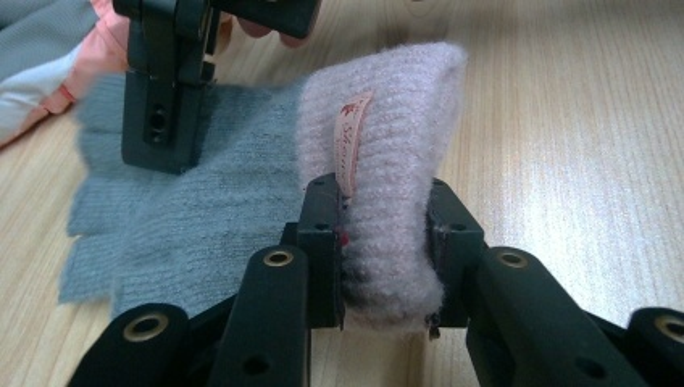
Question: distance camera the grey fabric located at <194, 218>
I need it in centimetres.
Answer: 12.4cm

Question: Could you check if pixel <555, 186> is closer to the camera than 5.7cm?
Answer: no

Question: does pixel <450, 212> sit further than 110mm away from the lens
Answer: no

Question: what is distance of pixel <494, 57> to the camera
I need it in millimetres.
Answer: 162mm

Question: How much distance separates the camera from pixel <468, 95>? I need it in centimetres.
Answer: 15.4cm

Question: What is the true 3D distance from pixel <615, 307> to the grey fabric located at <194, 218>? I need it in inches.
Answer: 5.4in

